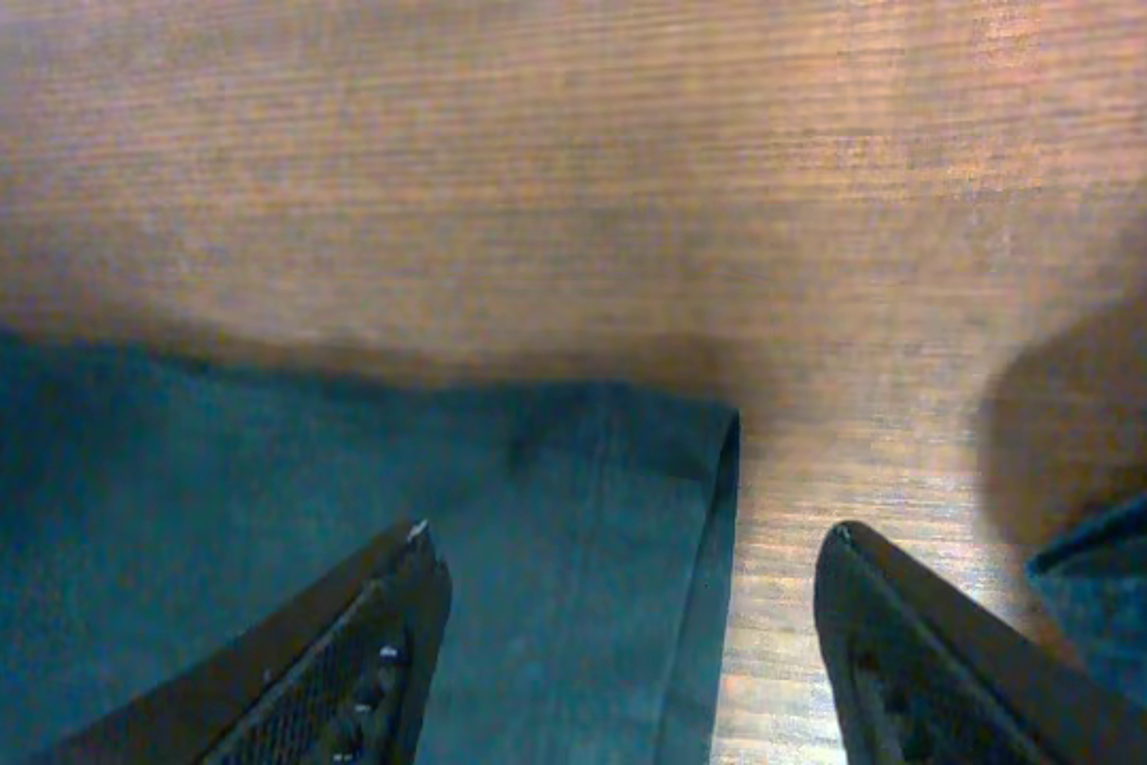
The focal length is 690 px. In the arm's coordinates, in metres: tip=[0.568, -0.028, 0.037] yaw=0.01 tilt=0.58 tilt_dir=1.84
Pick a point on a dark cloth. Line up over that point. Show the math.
Dark cloth: at (173, 485)
Spot straight below the gripper: (660, 586)
Error right in the picture ≈ -0.112 m
Error up in the picture ≈ 0.017 m
Picture right, in the arm's axes = (cos(yaw), sin(yaw)) = (cos(0.01), sin(0.01)) = (1.000, 0.010)
Picture up, in the arm's axes = (-sin(yaw), cos(yaw)) = (-0.010, 1.000)
Move = error right × picture right + error up × picture up = -0.112 × (1.000, 0.010) + 0.017 × (-0.010, 1.000) = (-0.112, 0.016) m
Goal = tip + move = (0.568, -0.028) + (-0.112, 0.016) = (0.456, -0.012) m
Length of the move = √((-0.112)² + 0.016²) = 0.113 m
Lined up to begin with (within 0.02 m)? 0.113 ≥ 0.02, so no
